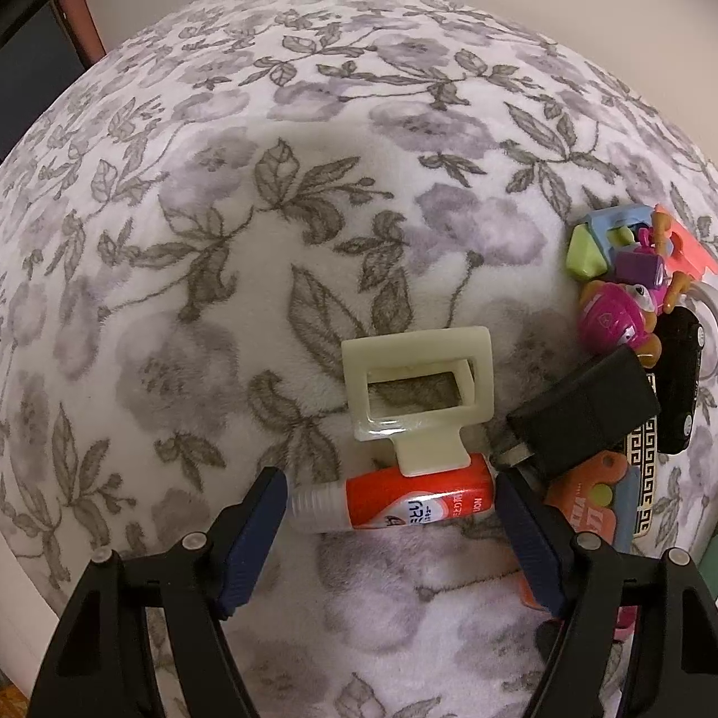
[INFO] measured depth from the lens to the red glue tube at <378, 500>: 11.0 centimeters
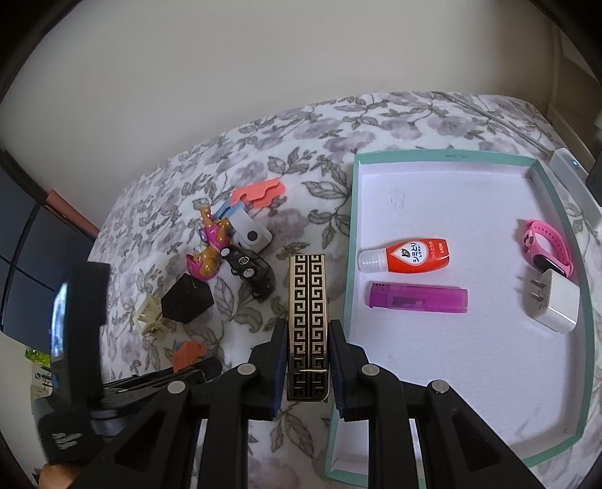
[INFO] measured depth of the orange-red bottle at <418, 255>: 16.2 centimeters
